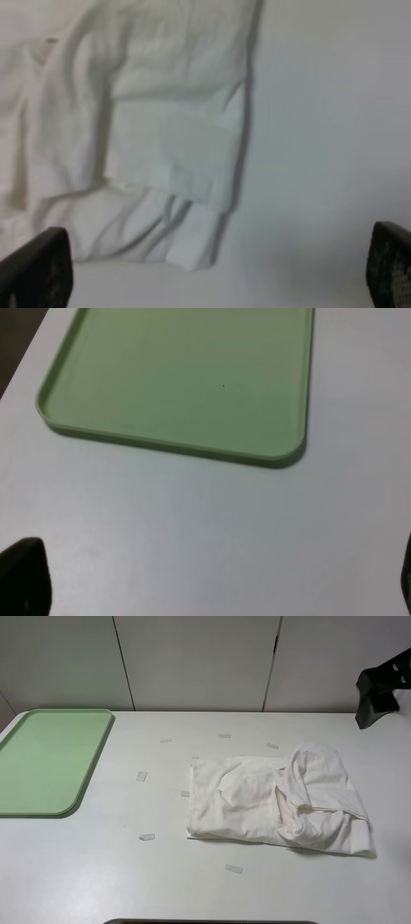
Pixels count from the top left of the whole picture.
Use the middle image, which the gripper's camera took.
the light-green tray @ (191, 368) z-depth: 18 in
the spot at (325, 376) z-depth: 18 in
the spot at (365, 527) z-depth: 14 in
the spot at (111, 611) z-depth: 13 in
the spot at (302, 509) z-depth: 15 in
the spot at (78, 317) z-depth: 19 in
